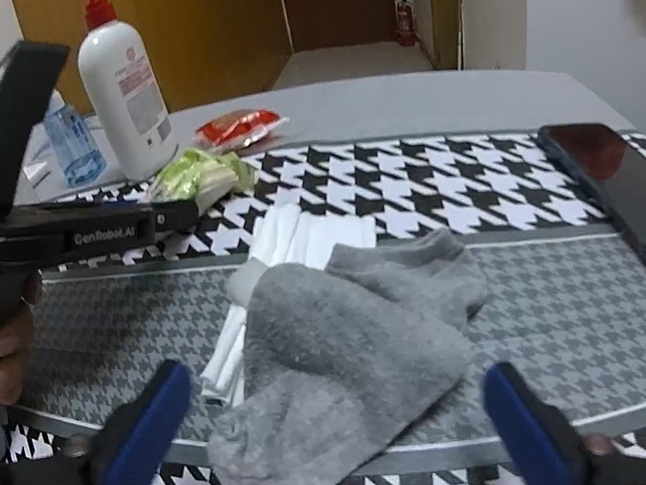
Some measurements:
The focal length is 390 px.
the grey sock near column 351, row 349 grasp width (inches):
3.0
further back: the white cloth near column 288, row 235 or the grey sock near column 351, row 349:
white cloth
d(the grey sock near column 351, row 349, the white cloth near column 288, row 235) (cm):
9.5
